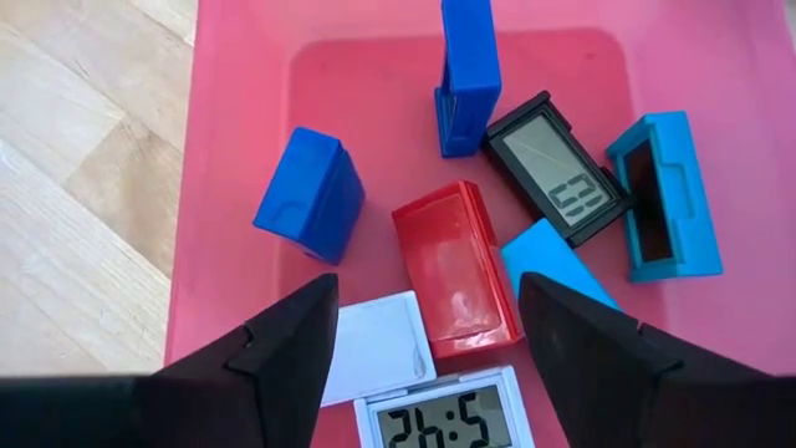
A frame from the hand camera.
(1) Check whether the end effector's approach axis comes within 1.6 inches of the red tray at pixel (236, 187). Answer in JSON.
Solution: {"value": false}
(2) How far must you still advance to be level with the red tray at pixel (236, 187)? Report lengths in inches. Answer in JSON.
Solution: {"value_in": 3.5}
